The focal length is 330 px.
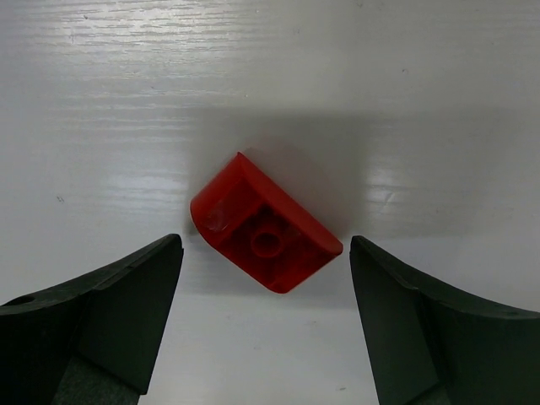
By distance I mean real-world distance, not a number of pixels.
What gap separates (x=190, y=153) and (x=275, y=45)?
0.177ft

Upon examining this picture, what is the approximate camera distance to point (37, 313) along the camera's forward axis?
2.44 inches

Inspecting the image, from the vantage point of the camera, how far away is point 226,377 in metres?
0.20

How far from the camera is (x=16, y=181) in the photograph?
0.14 metres

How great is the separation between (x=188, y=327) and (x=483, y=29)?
7.53 inches

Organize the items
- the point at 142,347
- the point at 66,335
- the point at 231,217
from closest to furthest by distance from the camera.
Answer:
the point at 66,335 → the point at 142,347 → the point at 231,217

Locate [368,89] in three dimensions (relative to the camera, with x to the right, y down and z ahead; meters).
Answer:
(0.033, -0.041, 0.122)

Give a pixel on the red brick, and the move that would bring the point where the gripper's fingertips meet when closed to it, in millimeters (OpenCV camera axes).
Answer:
(266, 234), offset (1, -5, -15)

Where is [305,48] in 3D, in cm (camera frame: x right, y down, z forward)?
(1.0, -5.3, 11.6)

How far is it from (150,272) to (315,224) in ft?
0.22

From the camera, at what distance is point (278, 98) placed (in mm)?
124

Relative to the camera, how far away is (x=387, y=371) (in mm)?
96

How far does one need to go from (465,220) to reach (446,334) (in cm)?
9.9

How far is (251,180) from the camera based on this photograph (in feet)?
0.40

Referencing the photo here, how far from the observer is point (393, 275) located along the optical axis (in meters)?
0.10

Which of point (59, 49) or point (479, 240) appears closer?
point (59, 49)

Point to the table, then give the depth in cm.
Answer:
(422, 84), 12.0 cm

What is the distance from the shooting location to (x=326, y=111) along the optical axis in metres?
0.13

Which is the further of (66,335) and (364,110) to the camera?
(364,110)
